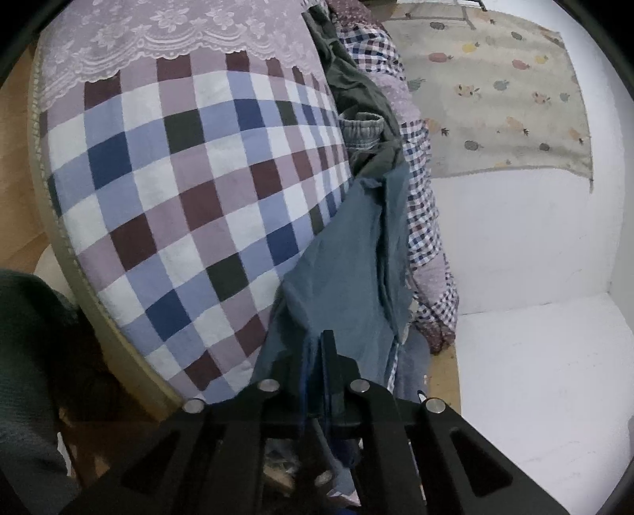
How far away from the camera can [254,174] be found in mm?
151

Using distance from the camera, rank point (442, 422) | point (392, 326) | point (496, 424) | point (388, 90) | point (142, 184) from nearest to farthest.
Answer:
point (442, 422), point (142, 184), point (392, 326), point (388, 90), point (496, 424)

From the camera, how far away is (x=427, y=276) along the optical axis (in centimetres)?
109.3

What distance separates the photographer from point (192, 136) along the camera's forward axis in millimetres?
116

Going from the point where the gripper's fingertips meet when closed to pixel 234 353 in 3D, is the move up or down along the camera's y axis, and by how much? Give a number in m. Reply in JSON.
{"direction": "down", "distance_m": 0.022}

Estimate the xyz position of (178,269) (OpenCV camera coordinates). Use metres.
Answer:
(-0.080, -0.003, 0.132)

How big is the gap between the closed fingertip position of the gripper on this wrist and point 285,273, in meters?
0.07

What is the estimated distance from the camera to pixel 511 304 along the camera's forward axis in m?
1.47

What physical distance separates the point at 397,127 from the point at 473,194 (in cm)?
117.8

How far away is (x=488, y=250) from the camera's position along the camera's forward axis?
4.423 ft

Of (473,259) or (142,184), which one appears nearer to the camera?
(142,184)

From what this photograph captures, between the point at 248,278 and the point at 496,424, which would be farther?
the point at 496,424

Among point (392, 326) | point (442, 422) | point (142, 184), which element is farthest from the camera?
point (392, 326)

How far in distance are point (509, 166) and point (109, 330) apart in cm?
176.8

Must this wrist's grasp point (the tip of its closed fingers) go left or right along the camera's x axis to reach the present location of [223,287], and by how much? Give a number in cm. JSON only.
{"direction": "left", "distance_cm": 5.8}

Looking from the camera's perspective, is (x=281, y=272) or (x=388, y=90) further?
(x=388, y=90)

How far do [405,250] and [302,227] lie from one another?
560 mm

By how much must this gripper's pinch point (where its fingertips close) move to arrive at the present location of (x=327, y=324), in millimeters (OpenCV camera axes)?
(15, 13, 102)

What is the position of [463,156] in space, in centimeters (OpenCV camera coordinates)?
(89.7, -69.6, 111.6)

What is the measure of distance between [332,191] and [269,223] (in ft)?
0.38

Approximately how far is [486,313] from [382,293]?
163.1 centimetres

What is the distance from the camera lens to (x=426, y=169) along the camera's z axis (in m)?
0.96

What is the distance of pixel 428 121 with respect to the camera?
3.527 feet

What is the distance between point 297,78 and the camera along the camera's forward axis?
187 millimetres

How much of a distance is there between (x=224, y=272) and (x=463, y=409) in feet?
4.81

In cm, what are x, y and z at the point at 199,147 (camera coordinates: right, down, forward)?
(-6.7, -7.6, 12.1)

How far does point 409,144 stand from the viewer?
2.636 ft
